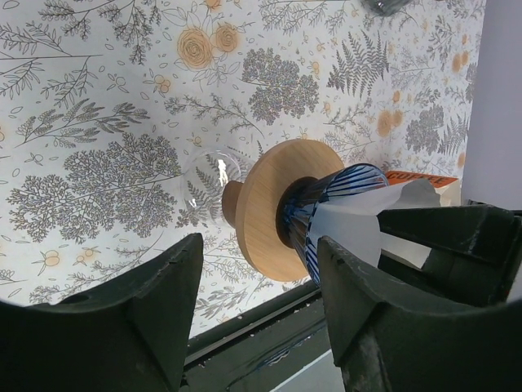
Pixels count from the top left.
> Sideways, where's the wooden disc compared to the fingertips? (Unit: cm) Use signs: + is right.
2.6
